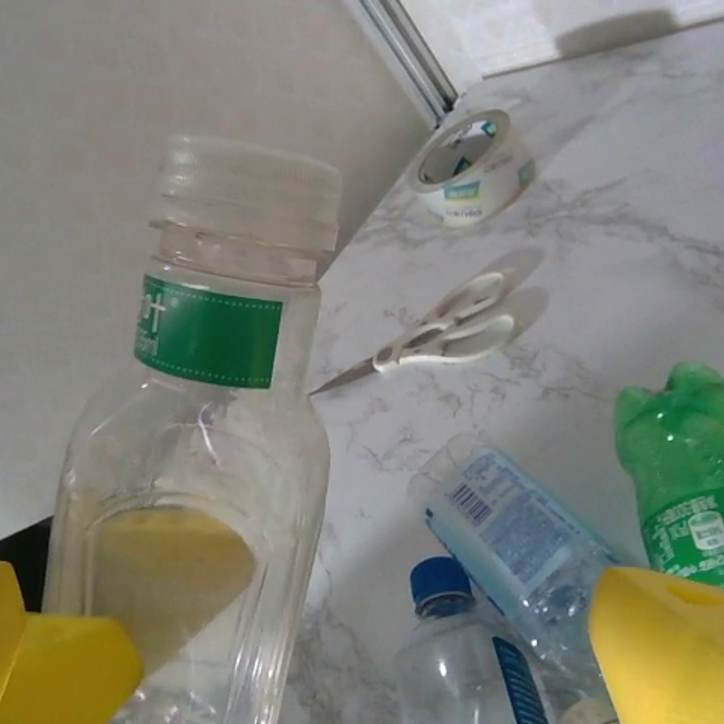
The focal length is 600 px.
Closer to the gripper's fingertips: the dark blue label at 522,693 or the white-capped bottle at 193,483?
the white-capped bottle
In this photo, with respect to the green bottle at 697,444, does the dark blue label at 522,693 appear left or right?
left
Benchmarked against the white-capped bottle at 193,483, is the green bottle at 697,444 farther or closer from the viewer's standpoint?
farther
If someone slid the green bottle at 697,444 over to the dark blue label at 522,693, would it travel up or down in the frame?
down
